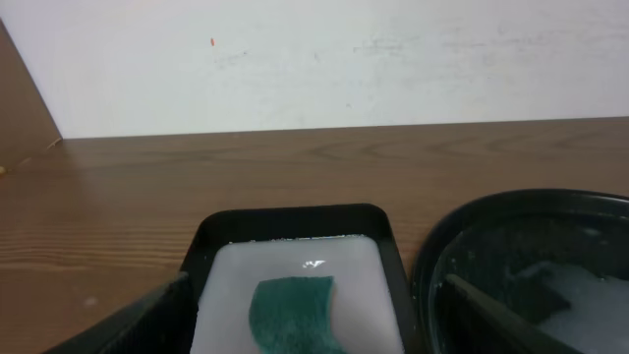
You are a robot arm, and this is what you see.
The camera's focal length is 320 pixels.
**gripper to the green sponge move?? left right up down fwd back
I need it in centimetres. Round it. Use a full sentence.**
In gripper coordinates, the offset from the fingertips to the green sponge is 2 centimetres to the left, 13 centimetres down and 10 centimetres forward.

